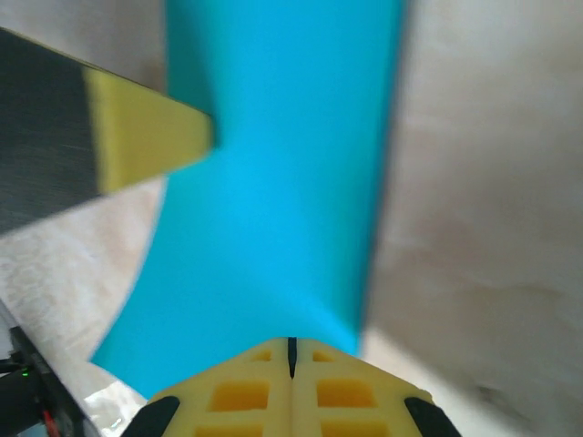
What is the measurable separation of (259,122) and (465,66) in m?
0.06

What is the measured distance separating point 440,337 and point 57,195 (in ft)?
0.37

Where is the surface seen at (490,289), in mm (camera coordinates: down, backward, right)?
(15, -79, 44)

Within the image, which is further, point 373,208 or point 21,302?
point 21,302

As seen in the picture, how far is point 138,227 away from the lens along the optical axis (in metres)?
0.18

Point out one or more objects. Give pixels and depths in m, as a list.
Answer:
- paper (283, 182): 0.112 m

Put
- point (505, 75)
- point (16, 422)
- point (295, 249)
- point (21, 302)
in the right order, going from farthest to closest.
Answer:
point (21, 302) > point (16, 422) > point (295, 249) > point (505, 75)

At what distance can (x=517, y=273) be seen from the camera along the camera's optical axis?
7.5 centimetres

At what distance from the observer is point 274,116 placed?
4.30 inches

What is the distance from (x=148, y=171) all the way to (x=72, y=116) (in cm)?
2.4

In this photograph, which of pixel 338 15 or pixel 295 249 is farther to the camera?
pixel 295 249

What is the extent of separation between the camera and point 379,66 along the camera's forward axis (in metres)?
0.09

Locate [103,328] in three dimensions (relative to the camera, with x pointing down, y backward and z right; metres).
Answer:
(0.074, -0.247, -0.131)

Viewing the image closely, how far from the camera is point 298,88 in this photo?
0.10 m

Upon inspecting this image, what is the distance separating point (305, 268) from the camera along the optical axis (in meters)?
0.11

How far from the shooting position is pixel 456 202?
0.264 feet

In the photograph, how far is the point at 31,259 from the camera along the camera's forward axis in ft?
1.11
